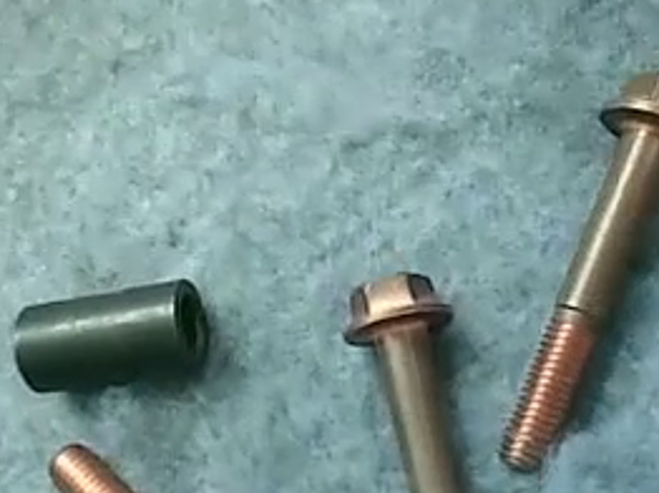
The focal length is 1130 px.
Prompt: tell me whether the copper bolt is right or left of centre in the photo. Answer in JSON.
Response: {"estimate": "right"}

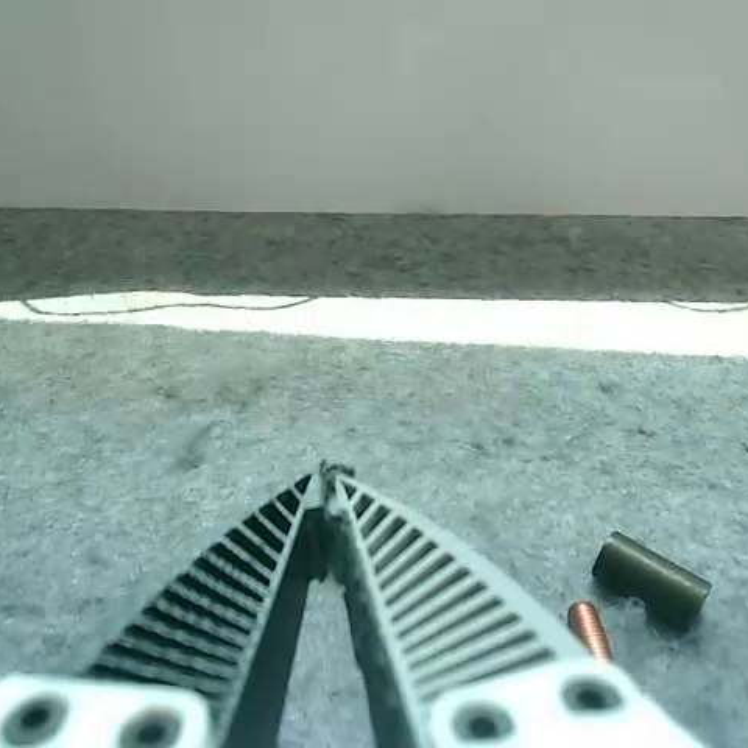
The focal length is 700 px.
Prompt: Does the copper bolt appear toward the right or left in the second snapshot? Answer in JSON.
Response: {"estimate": "right"}

